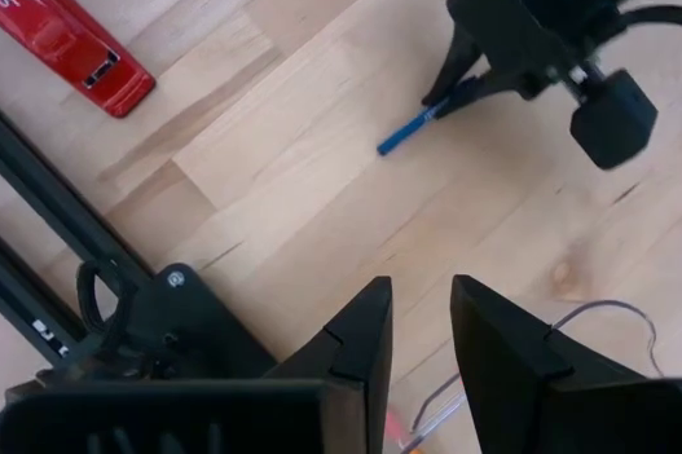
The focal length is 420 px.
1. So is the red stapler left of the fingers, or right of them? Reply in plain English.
I'd say left.
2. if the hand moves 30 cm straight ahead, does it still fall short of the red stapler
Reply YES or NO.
NO
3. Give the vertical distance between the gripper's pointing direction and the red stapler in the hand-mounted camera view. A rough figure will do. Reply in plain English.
Roughly 9 cm up.
